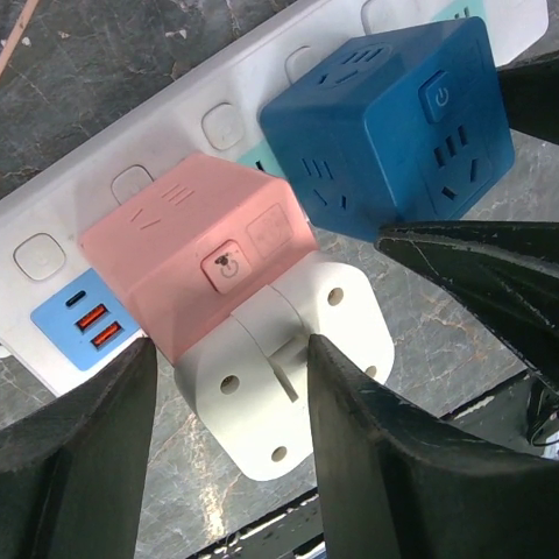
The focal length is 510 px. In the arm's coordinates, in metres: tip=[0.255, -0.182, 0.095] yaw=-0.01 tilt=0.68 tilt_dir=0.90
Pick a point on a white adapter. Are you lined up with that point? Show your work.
White adapter: at (281, 396)
Spot straight below the gripper: (228, 344)
Offset right in the image ~ 0.011 m
Offset up in the image ~ -0.015 m
Image right, in the arm's axes = (cos(yaw), sin(yaw)) = (cos(-0.01), sin(-0.01)) = (1.000, -0.010)
Image up, in the arm's axes = (-sin(yaw), cos(yaw)) = (0.010, 1.000)
Move = offset right * image right + offset up * image up = 0.011 * (1.000, -0.010) + (-0.015) * (0.010, 1.000) = (0.011, -0.015) m
Goal = tip + move = (0.255, -0.182) + (0.011, -0.015) = (0.266, -0.197) m
Distance to move = sqrt(0.011**2 + (-0.015)**2) = 0.019 m
Lined up (within 0.02 m)? 0.019 < 0.02, so yes
